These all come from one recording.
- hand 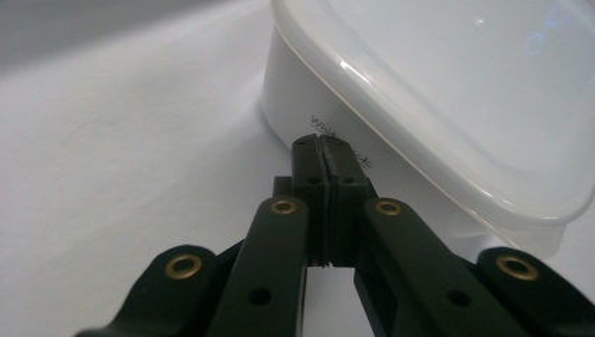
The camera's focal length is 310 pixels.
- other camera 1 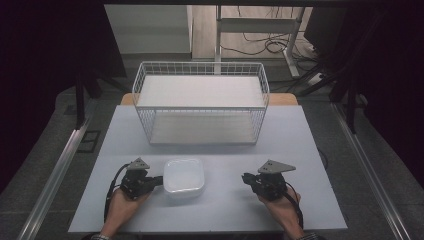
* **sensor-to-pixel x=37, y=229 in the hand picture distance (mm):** 102
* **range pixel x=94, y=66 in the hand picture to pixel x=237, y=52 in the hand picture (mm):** 64
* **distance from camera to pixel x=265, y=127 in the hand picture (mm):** 140
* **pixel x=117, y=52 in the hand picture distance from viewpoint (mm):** 136
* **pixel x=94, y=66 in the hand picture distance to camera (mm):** 131
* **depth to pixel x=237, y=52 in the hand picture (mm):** 154
